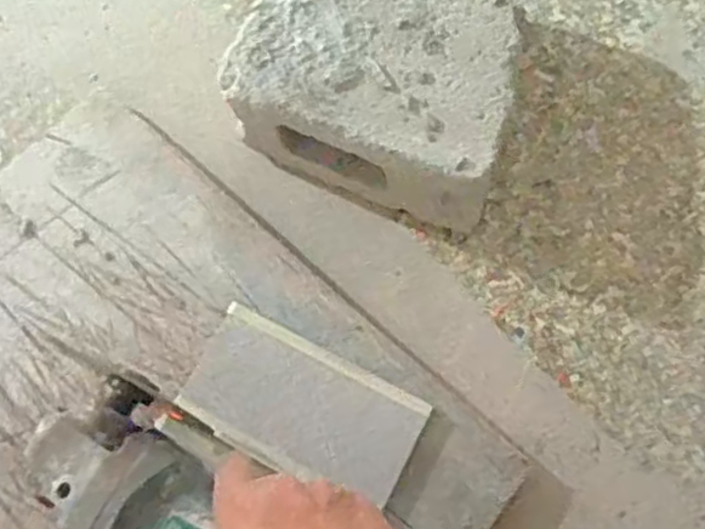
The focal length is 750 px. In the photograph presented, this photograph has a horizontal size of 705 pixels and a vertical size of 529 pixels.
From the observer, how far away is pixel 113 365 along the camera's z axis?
1.705 feet

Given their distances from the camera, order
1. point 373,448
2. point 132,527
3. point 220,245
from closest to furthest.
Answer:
point 132,527, point 373,448, point 220,245

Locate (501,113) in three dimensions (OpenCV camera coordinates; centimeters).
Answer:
(9.6, -9.7, 47.0)

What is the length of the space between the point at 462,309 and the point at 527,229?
0.08 m

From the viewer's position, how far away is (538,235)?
0.55 meters

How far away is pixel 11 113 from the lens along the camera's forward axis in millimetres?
604

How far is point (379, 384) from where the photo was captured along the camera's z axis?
1.622 feet

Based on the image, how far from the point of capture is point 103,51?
2.027 ft

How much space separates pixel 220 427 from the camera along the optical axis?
0.49 m

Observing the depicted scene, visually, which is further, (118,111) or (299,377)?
(118,111)

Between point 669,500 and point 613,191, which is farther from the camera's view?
point 613,191

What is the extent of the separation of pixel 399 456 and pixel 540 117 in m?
0.28

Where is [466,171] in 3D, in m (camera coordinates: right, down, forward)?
(0.072, -0.059, 0.465)

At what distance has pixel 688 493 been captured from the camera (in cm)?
49.0

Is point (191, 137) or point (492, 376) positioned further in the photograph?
point (191, 137)

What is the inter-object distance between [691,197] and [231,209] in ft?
1.13

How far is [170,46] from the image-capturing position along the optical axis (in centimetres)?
61.1

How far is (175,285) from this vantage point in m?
0.53

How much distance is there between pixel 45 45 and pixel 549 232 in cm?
43.4

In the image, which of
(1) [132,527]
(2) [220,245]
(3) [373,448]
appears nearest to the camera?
(1) [132,527]

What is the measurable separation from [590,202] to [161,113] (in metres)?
0.33

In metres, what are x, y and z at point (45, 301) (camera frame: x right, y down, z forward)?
(-0.210, 0.024, 0.532)

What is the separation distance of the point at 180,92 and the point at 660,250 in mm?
385
